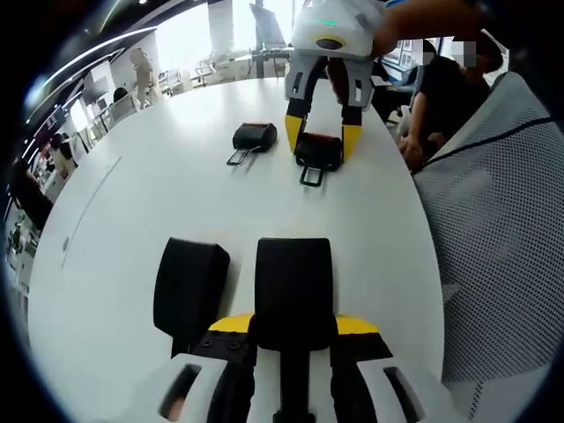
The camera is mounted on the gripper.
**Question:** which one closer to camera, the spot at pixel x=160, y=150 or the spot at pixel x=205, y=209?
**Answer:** spot at pixel x=205, y=209

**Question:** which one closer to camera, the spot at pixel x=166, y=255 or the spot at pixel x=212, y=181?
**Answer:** spot at pixel x=166, y=255

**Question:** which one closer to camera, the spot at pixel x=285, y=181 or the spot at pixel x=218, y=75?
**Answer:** spot at pixel x=285, y=181

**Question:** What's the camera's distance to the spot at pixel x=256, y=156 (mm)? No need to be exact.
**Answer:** 219

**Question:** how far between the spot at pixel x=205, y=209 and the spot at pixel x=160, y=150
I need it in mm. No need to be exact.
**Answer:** 196

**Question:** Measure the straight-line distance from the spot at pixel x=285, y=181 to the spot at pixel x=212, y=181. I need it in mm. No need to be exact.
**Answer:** 83

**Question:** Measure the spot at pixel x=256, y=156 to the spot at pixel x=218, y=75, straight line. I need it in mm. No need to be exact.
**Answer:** 3697

